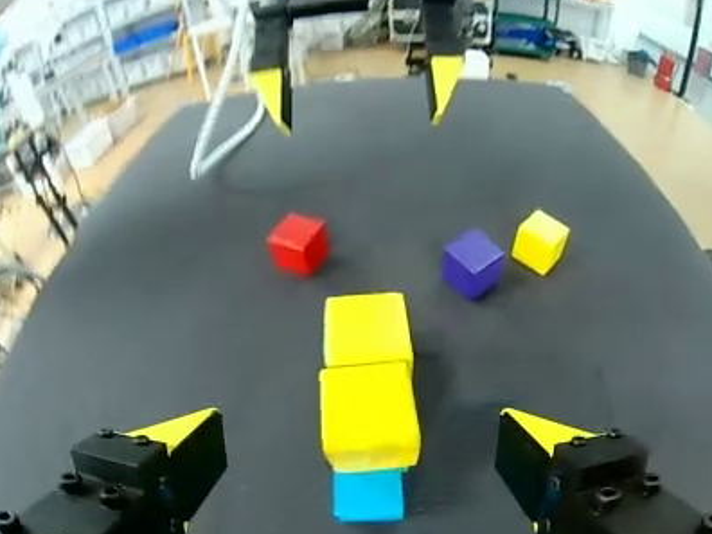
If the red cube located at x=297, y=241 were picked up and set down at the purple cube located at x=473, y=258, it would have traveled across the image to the right.
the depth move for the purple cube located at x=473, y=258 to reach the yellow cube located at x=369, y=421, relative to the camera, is closer
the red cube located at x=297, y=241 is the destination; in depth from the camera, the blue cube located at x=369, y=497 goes farther
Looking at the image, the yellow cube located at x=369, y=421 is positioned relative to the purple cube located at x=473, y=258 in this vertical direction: down.
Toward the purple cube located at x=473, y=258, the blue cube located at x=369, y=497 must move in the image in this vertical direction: up.
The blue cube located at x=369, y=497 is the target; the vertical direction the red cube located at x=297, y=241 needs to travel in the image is down.
